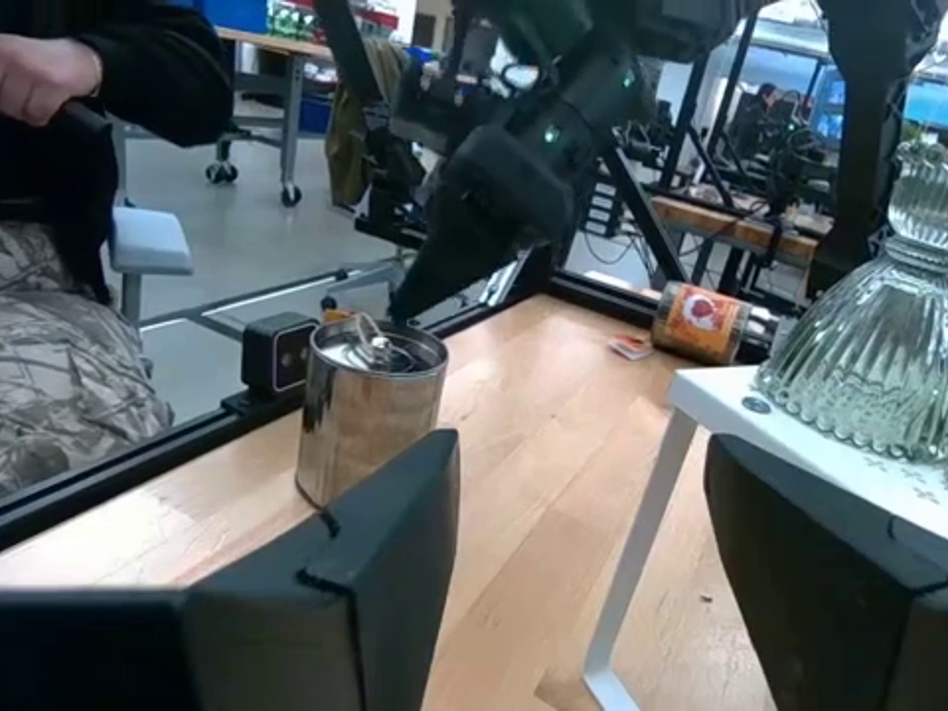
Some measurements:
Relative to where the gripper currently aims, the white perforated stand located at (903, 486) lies 0.094 m to the right and 0.042 m down.
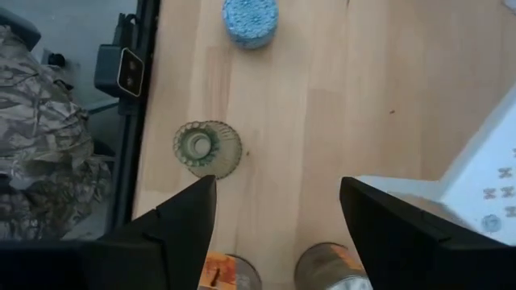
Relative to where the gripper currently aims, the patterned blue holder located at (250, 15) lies 0.018 m to the left and 0.087 m up.
